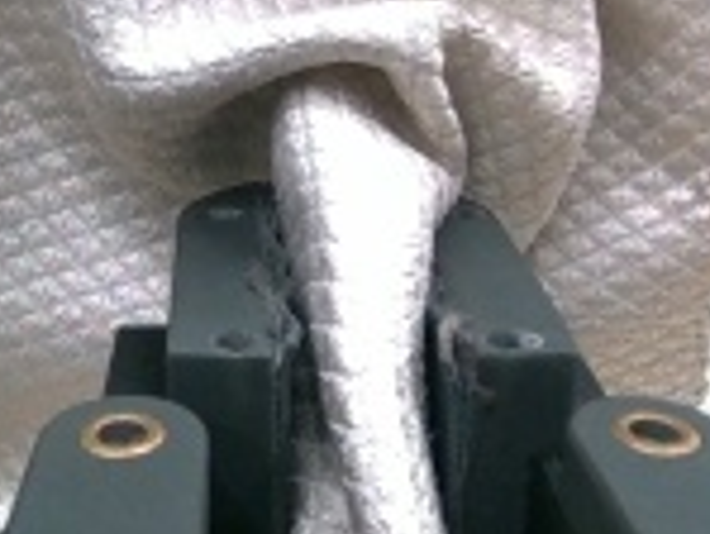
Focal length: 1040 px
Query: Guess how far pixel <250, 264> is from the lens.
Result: 8.9 cm
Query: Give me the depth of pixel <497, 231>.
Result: 9.8 cm
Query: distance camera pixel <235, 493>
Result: 7.8 cm
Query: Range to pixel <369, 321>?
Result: 8.5 cm
